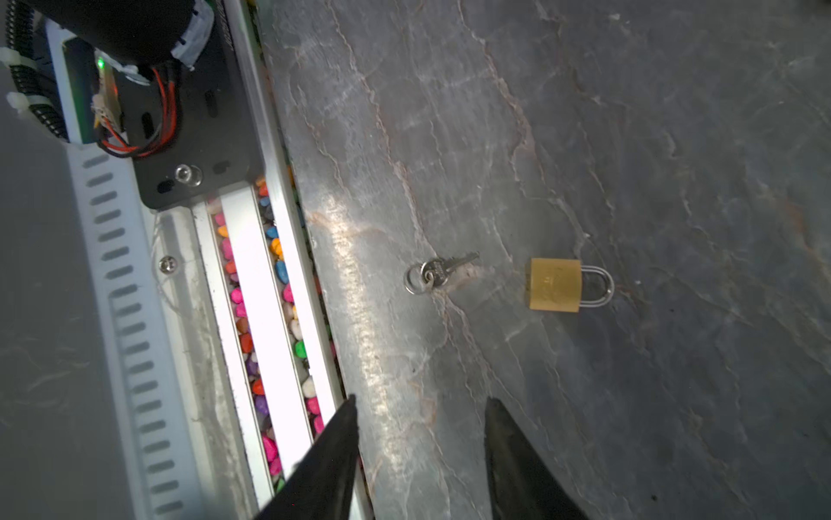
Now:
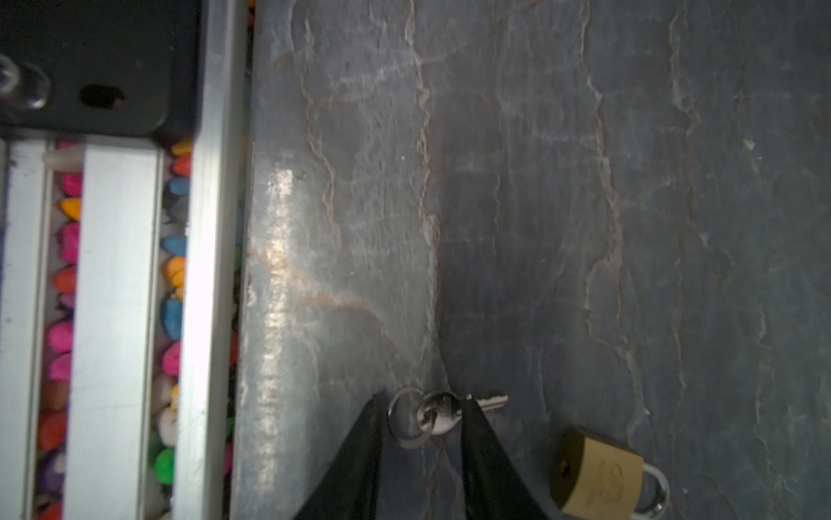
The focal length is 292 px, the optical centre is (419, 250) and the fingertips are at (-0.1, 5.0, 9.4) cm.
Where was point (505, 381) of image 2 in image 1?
[474, 244]
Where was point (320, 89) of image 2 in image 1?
[316, 118]
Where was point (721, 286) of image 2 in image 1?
[623, 128]
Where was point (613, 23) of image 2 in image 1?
out of view
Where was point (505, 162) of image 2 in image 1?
[433, 111]
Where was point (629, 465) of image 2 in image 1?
[569, 266]
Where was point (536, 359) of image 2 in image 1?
[491, 225]
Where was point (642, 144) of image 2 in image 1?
[525, 57]
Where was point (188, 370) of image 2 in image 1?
[296, 294]
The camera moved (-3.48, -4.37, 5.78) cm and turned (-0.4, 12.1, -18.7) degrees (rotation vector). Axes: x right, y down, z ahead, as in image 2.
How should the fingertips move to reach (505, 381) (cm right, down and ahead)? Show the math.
Match in image 1: (474, 244)
Lens distortion: small
Without the rotation = (474, 244) rotated by (0.4, -12.1, 18.7) degrees = (412, 250)
Shift in y = 250 - 381 = -131 px
Pixels from centre = 250 - 250 = 0 px
Depth = (focal length * move down - pixels from centre * move ahead) / shift = (292 * (-4.37) - 0 * 5.78) / (-131) = (-1276.04 - 0) / (-131) = -1276.04 / (-131) = 9.7 cm
Right of the camera ~ 2.9 cm
Down from the camera ~ 4.1 cm
Offset = (right, down, depth) - fingertips = (2.9, 4.1, 9.7) - (-0.1, 5.0, 9.4) = (3.0, -0.9, 0.3) cm
Between the fingers? maybe
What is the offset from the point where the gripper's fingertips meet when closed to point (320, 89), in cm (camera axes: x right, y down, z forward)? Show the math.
Match in image 1: (316, 118)
Lens distortion: small, but non-square pixels can throw off triangulation
Estimated depth ~ 9.8 cm
Right of the camera ~ -3.3 cm
Down from the camera ~ -5.1 cm
Offset = (right, down, depth) - fingertips = (-3.3, -5.1, 9.8) - (-0.1, 5.0, 9.4) = (-3.2, -10.1, 0.4) cm
Between the fingers? no
